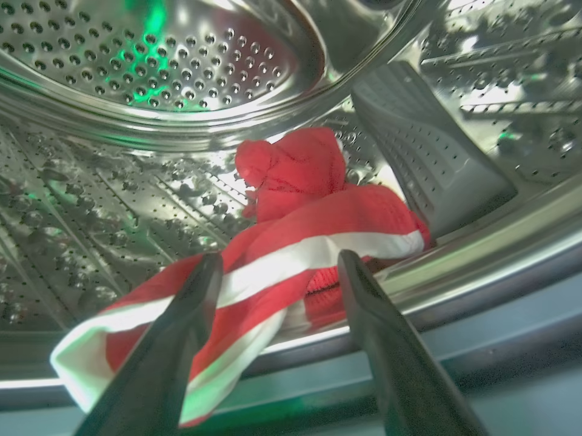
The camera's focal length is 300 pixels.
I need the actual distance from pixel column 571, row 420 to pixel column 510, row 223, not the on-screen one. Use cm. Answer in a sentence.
That's roughly 7.0 centimetres.
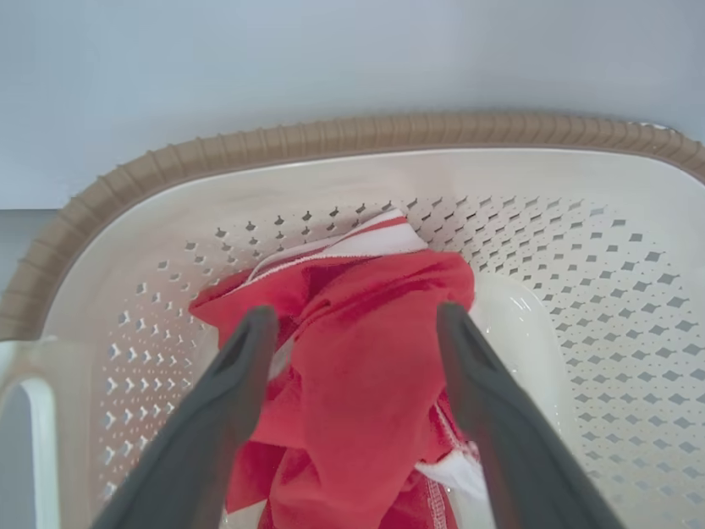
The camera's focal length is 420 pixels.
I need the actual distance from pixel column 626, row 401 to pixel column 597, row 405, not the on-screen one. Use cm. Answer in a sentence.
That's roughly 1.9 centimetres.
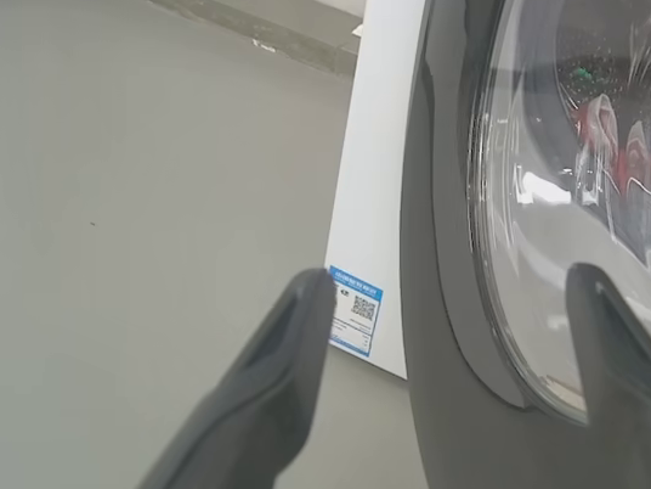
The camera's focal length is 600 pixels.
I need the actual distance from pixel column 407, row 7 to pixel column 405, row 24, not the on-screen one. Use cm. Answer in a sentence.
That's roughly 1.5 centimetres.
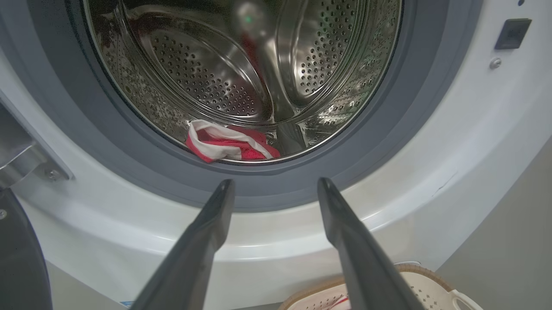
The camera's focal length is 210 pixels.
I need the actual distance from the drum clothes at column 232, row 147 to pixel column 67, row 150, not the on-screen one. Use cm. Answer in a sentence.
That's roughly 17.7 centimetres.
